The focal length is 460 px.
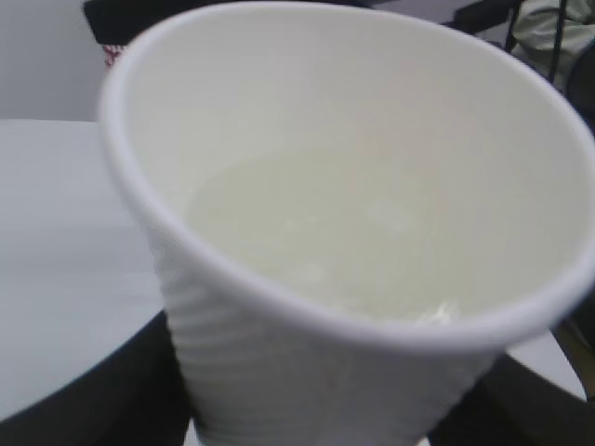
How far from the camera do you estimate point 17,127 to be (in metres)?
0.578

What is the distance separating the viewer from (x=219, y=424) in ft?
0.289

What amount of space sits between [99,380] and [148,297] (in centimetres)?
29.1

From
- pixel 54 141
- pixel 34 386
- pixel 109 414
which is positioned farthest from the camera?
pixel 54 141

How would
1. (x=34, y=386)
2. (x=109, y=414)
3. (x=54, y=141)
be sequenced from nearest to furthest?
(x=109, y=414)
(x=34, y=386)
(x=54, y=141)

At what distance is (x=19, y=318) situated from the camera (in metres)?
0.327

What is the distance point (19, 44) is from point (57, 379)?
47.8cm

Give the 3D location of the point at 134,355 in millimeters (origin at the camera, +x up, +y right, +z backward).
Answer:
(-26, -28, -80)

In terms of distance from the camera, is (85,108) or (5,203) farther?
(85,108)

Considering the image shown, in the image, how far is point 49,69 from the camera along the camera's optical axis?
61.7 centimetres

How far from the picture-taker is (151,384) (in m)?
0.077

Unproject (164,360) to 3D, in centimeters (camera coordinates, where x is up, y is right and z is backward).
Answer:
(-2.7, -2.4, -8.1)

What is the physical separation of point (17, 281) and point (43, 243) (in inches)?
1.83

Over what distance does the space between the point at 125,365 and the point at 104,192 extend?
0.425m

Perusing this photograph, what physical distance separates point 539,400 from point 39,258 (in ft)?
1.302

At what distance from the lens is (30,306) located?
337 millimetres

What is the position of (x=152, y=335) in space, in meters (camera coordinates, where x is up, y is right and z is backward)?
(-0.024, -0.027, -0.086)

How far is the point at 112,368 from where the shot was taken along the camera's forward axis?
7.6 cm

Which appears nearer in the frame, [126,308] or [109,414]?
[109,414]

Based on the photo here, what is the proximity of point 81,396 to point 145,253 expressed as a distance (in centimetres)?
33.7

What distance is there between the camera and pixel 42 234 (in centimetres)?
40.5

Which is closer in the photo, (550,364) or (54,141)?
(550,364)

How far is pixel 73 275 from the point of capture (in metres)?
0.366
